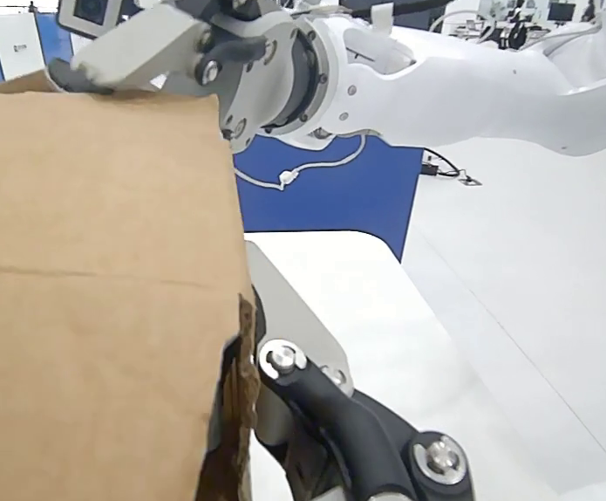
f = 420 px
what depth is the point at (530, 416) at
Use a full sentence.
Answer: As far as I can tell, the point at (530, 416) is 1.35 metres from the camera.
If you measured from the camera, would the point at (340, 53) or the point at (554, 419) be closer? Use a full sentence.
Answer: The nearer to the camera, of the point at (340, 53) and the point at (554, 419), is the point at (340, 53).
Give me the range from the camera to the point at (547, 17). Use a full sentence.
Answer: In camera coordinates, the point at (547, 17) has a depth of 6.42 metres.
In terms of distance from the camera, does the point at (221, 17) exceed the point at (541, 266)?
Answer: No
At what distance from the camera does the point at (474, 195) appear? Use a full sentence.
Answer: The distance from the camera to the point at (474, 195) is 2.83 metres.
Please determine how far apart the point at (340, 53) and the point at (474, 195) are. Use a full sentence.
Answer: In the real scene, the point at (340, 53) and the point at (474, 195) are separated by 2.79 metres, point to point.
